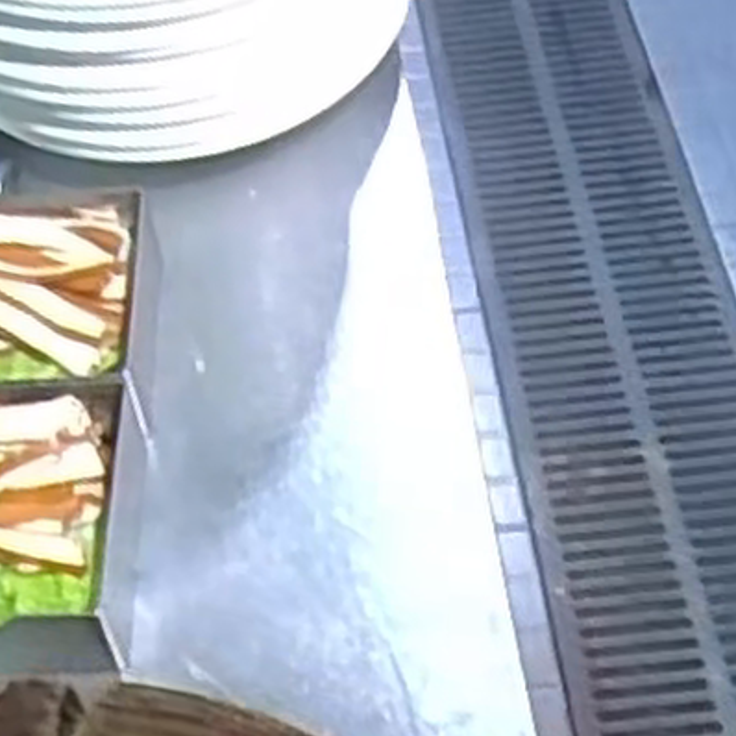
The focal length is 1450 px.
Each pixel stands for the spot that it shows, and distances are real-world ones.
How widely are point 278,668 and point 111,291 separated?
21.8cm

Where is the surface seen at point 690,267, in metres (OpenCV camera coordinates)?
(0.408, -0.129, 1.848)

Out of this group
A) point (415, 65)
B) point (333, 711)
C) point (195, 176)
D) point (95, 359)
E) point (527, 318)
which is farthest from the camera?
point (415, 65)

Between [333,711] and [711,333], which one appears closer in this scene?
[333,711]

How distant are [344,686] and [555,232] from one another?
1.278m

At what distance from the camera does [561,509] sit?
165.0cm

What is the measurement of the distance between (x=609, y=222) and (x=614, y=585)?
51.6cm

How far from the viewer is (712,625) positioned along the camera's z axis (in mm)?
1571

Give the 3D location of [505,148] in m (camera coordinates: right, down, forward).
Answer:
(0.187, -0.298, 1.954)

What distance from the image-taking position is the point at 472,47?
2066 millimetres

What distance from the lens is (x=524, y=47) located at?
207.2cm

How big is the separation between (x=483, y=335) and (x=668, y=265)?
0.268 meters

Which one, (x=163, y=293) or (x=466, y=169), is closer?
(x=163, y=293)

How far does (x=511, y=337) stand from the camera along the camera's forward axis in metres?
1.768

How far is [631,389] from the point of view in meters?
1.739

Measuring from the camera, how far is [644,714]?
1.510 metres

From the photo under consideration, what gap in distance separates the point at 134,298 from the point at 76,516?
0.141 meters

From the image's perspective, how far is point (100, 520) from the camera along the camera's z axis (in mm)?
695

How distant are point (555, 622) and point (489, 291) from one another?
0.429 metres

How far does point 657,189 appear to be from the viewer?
1921 mm

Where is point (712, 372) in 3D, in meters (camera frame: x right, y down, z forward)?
(0.409, 0.003, 1.753)

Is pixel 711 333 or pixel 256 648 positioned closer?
pixel 256 648

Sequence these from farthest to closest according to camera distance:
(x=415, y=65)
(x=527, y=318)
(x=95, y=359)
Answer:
(x=415, y=65) → (x=527, y=318) → (x=95, y=359)
